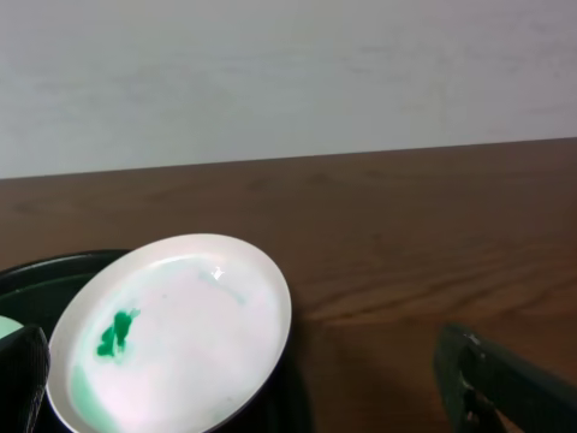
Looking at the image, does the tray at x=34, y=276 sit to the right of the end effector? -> No
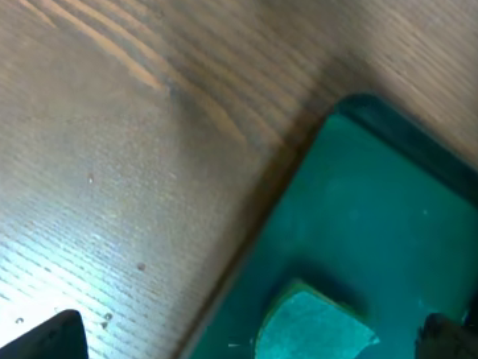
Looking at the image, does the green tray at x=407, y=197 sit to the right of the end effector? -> Yes
